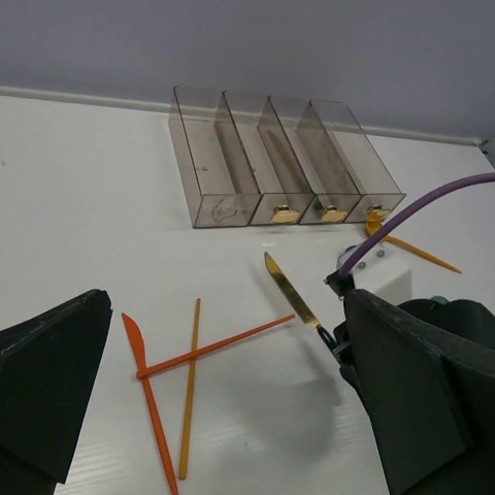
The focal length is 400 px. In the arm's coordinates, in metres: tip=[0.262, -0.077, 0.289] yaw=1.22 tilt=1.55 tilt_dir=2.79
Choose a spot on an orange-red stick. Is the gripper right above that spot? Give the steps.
Orange-red stick: at (143, 371)
Spot straight below the gripper: (151, 455)
Offset right in the image ≈ -0.019 m
Offset up in the image ≈ 0.074 m
Image right, in the arm's axes = (cos(yaw), sin(yaw)) = (cos(1.22), sin(1.22)) = (0.344, 0.939)
Image up, in the arm's axes = (-sin(yaw), cos(yaw)) = (-0.939, 0.344)
Move = offset right · image right + offset up · image up = -0.019 · (0.344, 0.939) + 0.074 · (-0.939, 0.344) = (-0.076, 0.008) m
New position = tip + move = (0.262, -0.077) + (-0.076, 0.008) = (0.186, -0.069) m
Distance to move = √((-0.076)² + 0.008²) = 0.076 m
Lined up (within 0.02 m)? 0.076 ≥ 0.02, so no
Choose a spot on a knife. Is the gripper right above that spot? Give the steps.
Knife: at (299, 306)
Spot straight below the gripper: (151, 455)
Offset right in the image ≈ 0.155 m
Offset up in the image ≈ 0.174 m
Image right, in the arm's axes = (cos(yaw), sin(yaw)) = (cos(1.22), sin(1.22)) = (0.344, 0.939)
Image up, in the arm's axes = (-sin(yaw), cos(yaw)) = (-0.939, 0.344)
Move = offset right · image right + offset up · image up = 0.155 · (0.344, 0.939) + 0.174 · (-0.939, 0.344) = (-0.110, 0.205) m
New position = tip + move = (0.262, -0.077) + (-0.110, 0.205) = (0.152, 0.128) m
Distance to move = √((-0.110)² + 0.205²) = 0.233 m
Lined up (within 0.02 m)? 0.233 ≥ 0.02, so no
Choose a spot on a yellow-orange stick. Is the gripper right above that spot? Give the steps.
Yellow-orange stick: at (196, 317)
Spot straight below the gripper: (151, 455)
Offset right in the image ≈ 0.031 m
Offset up in the image ≈ 0.145 m
Image right, in the arm's axes = (cos(yaw), sin(yaw)) = (cos(1.22), sin(1.22)) = (0.344, 0.939)
Image up, in the arm's axes = (-sin(yaw), cos(yaw)) = (-0.939, 0.344)
Move = offset right · image right + offset up · image up = 0.031 · (0.344, 0.939) + 0.145 · (-0.939, 0.344) = (-0.125, 0.079) m
New position = tip + move = (0.262, -0.077) + (-0.125, 0.079) = (0.137, 0.002) m
Distance to move = √((-0.125)² + 0.079²) = 0.148 m
Lined up (within 0.02 m)? 0.148 ≥ 0.02, so no
